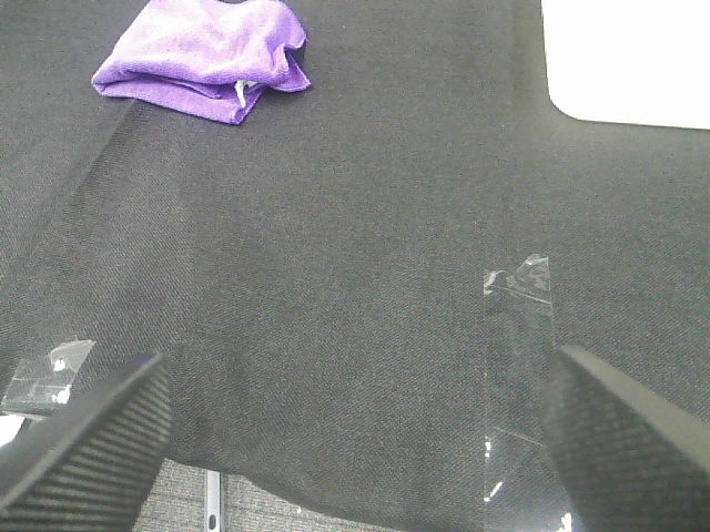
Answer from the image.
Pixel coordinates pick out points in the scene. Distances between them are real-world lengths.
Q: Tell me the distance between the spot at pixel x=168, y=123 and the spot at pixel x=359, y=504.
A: 325 mm
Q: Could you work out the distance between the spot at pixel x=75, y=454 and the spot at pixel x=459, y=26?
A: 508 mm
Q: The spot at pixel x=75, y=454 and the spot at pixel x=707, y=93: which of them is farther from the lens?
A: the spot at pixel x=707, y=93
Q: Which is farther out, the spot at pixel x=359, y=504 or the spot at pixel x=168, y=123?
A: the spot at pixel x=168, y=123
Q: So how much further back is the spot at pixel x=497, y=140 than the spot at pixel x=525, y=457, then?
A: 129 mm
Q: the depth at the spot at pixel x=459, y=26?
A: 512 mm
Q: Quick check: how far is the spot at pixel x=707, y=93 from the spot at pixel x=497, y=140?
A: 173 mm
